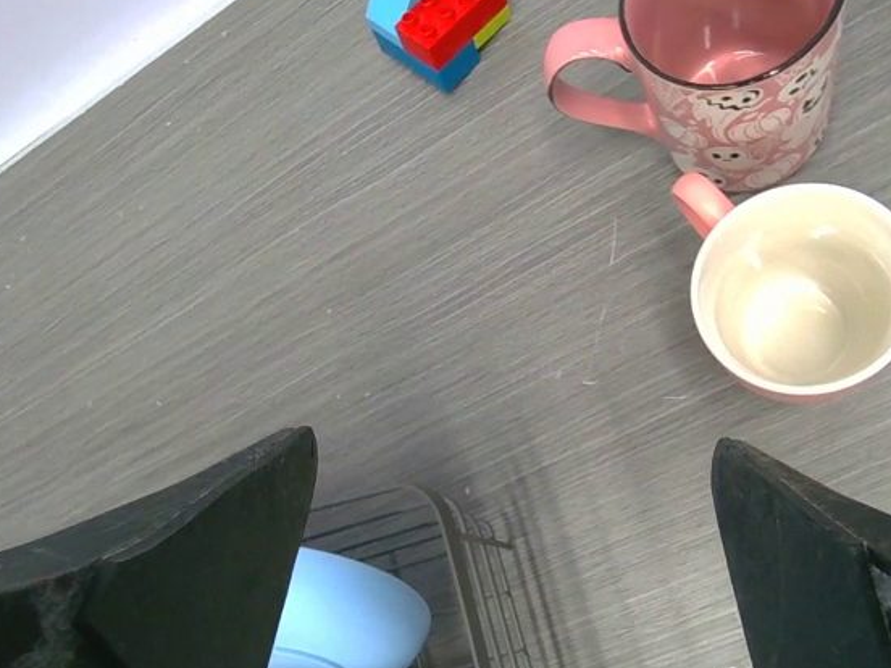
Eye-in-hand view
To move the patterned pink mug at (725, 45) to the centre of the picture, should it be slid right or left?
Left
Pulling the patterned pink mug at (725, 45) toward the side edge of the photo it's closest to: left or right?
Right
